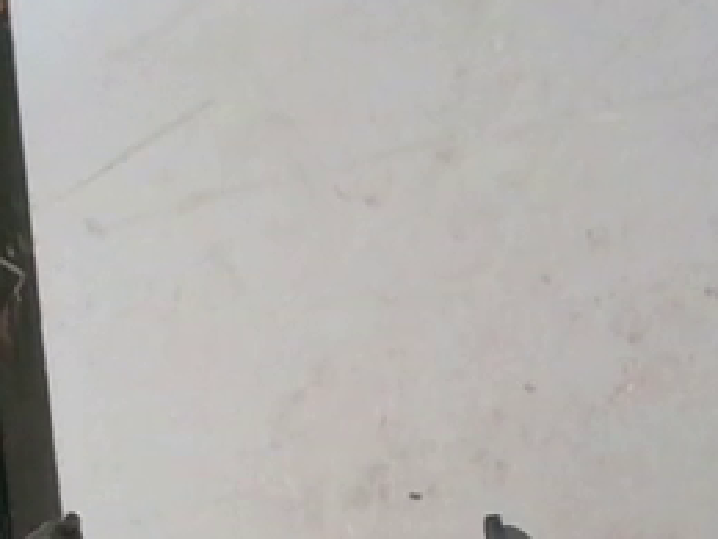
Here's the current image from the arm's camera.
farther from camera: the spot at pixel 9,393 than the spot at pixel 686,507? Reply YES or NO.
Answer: YES
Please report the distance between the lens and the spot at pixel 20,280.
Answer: 42.3 centimetres, roughly.
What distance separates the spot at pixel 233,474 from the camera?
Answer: Depth: 38.3 centimetres.
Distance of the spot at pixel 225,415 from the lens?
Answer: I'd estimate 39.0 centimetres.
